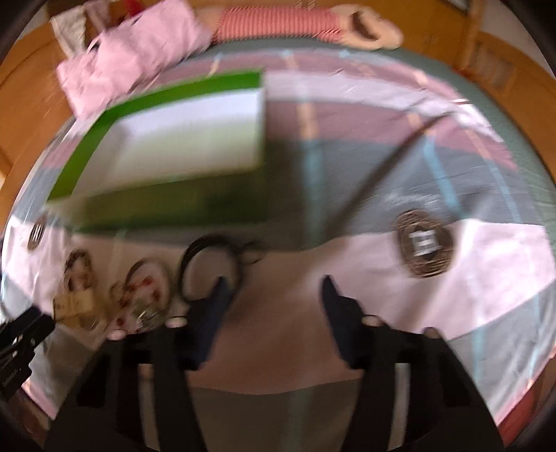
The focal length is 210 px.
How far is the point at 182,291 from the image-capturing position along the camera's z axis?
0.556 ft

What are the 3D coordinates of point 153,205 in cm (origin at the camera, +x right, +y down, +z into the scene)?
(-10.7, -1.8, 16.7)

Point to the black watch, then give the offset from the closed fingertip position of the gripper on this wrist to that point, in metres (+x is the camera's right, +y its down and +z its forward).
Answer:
(208,267), offset (-0.060, 0.000, 0.052)

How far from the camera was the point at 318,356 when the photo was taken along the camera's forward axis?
14.2 centimetres

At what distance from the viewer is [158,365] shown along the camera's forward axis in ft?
0.168

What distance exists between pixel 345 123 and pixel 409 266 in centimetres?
21.8

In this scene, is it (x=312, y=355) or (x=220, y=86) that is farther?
(x=220, y=86)

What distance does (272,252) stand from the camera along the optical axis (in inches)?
7.35

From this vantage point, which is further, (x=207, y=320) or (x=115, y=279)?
(x=115, y=279)

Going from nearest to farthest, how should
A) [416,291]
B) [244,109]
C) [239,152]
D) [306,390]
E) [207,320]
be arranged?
[207,320]
[306,390]
[416,291]
[239,152]
[244,109]

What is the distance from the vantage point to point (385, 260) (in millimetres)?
178

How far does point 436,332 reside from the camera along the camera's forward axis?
0.205ft

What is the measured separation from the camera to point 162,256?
0.612 ft

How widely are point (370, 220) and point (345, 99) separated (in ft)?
0.845

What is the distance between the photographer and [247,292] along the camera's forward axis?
0.170 meters

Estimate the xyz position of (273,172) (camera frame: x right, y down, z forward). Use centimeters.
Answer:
(-0.2, -6.0, 23.2)

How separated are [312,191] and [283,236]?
2.37 inches

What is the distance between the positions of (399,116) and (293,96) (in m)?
0.192
